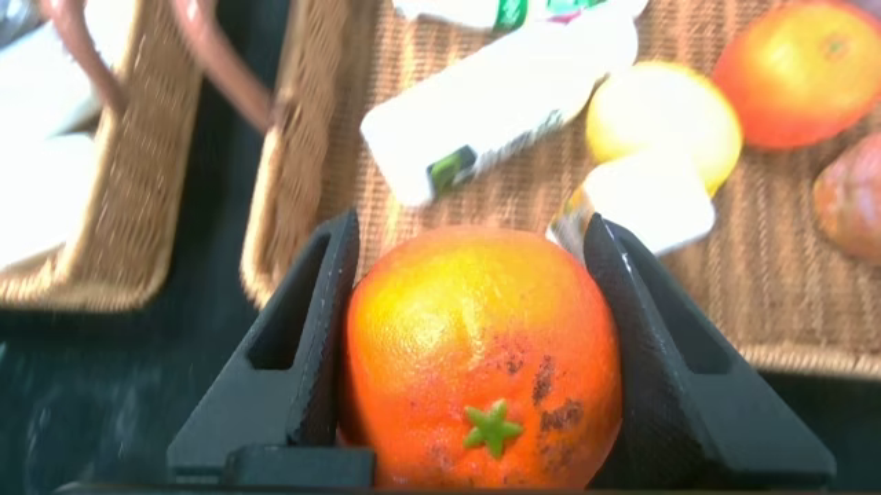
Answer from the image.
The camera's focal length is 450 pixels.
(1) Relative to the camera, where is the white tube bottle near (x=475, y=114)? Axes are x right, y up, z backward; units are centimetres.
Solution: (1.9, 6.8, -22.2)
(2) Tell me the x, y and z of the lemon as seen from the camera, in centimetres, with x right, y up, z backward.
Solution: (10.5, 6.8, -21.0)
